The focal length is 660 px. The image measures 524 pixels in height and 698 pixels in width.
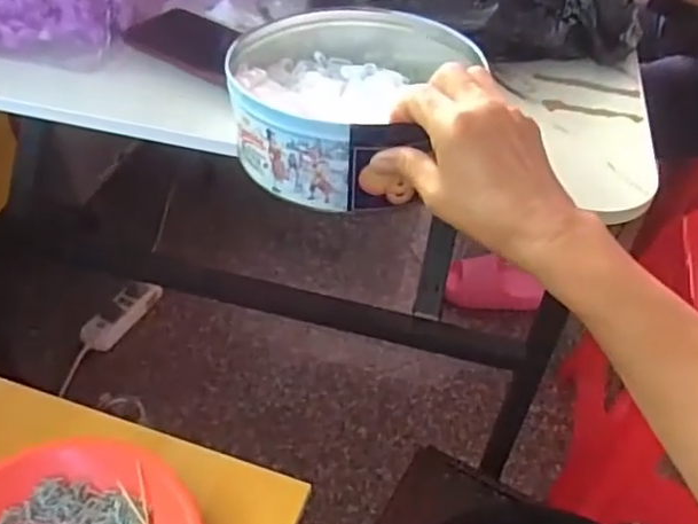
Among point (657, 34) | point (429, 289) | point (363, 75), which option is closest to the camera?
point (363, 75)

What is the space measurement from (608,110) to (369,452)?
2.367 feet

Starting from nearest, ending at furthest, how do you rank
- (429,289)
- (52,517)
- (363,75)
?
(52,517)
(363,75)
(429,289)

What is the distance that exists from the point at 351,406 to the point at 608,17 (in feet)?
2.572

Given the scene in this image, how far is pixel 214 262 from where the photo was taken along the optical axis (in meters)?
1.315

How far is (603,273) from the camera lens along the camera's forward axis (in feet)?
1.138

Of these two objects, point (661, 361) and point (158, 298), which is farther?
point (158, 298)

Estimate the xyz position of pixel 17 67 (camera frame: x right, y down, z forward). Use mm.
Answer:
(-297, -176, 590)

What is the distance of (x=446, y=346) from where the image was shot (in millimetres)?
690

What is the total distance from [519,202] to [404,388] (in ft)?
2.885

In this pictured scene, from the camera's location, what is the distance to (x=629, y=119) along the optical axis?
582mm

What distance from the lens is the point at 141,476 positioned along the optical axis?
1.625 ft

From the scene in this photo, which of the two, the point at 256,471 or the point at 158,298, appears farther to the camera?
the point at 158,298

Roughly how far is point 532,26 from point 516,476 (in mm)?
752

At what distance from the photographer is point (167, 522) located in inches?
18.75

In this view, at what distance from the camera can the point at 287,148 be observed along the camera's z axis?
44.8 centimetres

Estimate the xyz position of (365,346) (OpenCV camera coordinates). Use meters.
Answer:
(0.033, 0.159, 1.262)

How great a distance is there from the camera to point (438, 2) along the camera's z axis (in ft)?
1.956

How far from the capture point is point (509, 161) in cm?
36.3

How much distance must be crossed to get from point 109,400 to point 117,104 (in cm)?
45.6

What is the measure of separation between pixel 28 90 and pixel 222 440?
0.703 meters

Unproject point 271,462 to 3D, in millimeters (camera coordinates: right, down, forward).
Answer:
(-125, 325, 1101)

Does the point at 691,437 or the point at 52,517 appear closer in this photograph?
the point at 691,437
